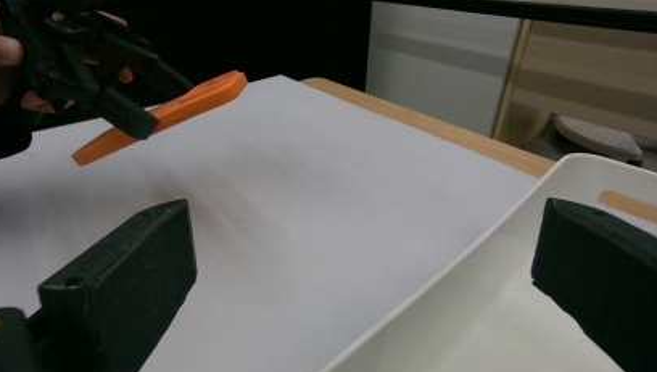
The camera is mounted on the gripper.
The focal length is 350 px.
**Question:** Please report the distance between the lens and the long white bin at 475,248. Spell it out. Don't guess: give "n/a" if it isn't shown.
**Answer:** Eighteen centimetres.

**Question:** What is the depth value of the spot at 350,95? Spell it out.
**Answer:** Sixty-nine centimetres.

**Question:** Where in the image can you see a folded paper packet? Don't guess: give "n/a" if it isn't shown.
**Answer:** n/a

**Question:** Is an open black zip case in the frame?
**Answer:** No.

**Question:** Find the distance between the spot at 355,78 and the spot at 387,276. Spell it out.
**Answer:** One hundred fifty-one centimetres.

